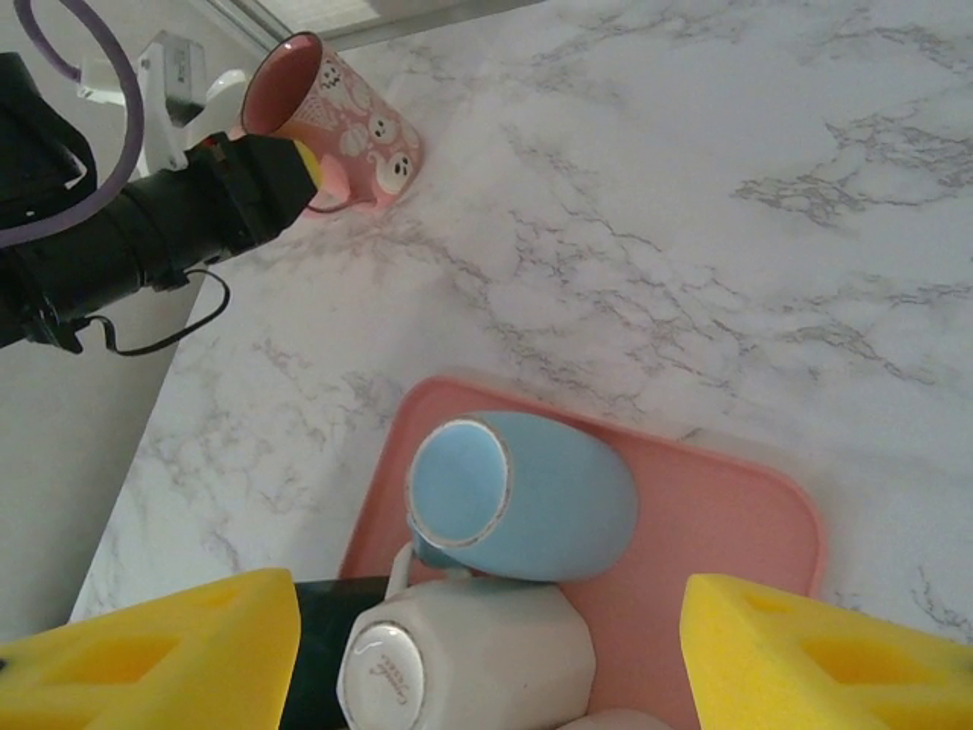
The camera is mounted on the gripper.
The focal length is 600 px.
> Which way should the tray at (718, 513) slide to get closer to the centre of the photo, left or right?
left
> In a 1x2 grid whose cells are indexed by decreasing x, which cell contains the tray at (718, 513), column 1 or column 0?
column 0
